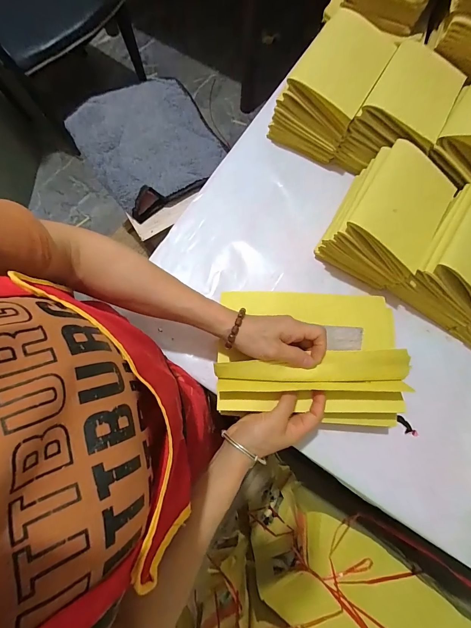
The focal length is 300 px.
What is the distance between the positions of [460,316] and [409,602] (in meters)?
0.629

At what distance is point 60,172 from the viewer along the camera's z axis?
1527 mm

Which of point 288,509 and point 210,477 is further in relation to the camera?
point 288,509

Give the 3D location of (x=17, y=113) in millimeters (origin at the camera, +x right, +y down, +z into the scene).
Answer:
(-1140, -1047, 1568)

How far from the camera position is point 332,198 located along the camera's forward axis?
517 millimetres

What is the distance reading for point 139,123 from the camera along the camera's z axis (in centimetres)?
75.3

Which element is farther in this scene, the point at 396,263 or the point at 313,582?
the point at 313,582

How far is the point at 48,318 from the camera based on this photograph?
0.176 m

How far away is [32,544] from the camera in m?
0.139

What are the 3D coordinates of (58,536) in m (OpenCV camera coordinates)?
(-0.084, 0.106, 0.143)

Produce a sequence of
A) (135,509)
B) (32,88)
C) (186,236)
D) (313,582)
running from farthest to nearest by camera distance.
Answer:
(32,88) > (313,582) > (186,236) > (135,509)

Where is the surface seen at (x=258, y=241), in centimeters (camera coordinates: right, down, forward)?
(4.0, -12.4, 51.4)

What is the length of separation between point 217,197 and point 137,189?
0.898 ft

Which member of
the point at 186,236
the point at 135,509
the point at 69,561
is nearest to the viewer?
the point at 69,561

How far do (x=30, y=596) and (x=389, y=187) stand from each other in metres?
0.479

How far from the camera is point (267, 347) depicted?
33.6cm

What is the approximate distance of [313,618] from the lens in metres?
0.617

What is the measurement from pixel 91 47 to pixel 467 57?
2061 millimetres

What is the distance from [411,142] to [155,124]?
605 millimetres

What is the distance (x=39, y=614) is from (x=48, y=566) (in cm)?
1.5

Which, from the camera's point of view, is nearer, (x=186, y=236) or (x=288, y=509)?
(x=186, y=236)

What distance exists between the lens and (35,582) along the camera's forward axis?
13.2 centimetres

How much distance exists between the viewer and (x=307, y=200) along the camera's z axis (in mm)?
523
